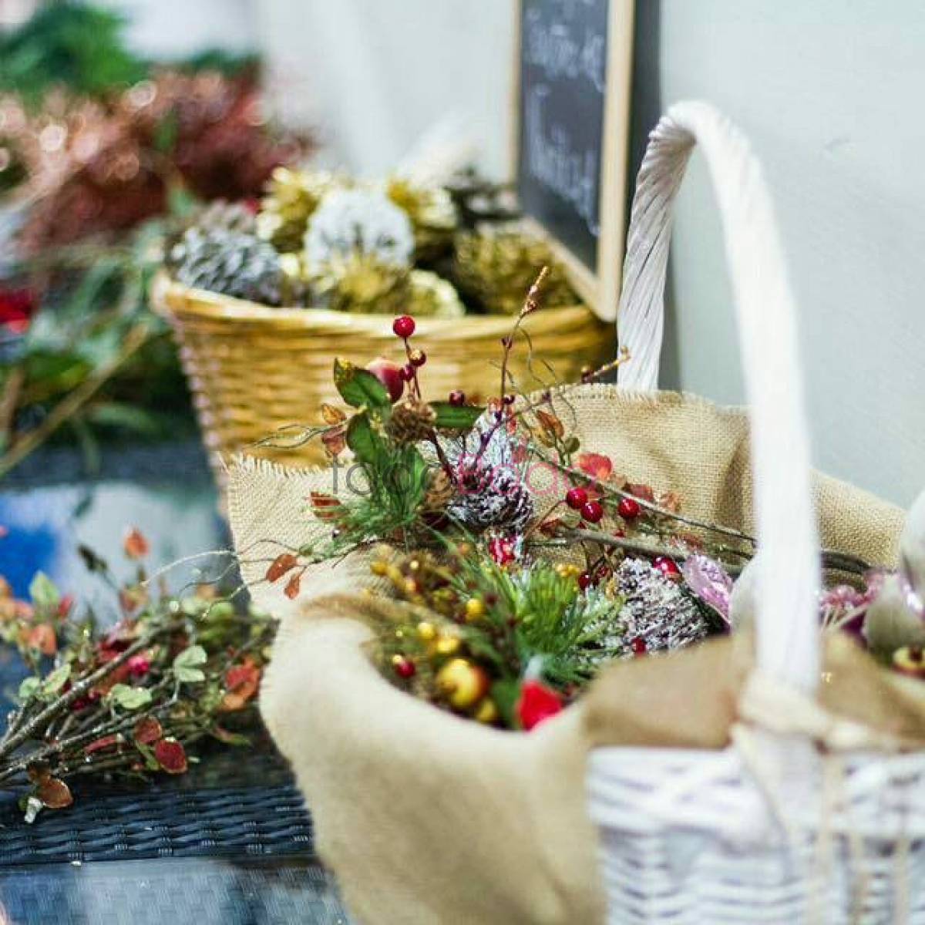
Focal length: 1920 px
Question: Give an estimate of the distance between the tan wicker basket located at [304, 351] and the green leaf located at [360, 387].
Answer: Straight line: 1.2 ft.

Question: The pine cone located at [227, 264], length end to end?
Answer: Maybe 0.3 ft.

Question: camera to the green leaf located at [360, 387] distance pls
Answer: Looks like 3.1 ft.

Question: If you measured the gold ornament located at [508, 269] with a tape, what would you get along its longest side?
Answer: Maybe 0.3 ft.

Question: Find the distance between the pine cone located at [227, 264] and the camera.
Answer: Roughly 4.5 ft from the viewpoint.

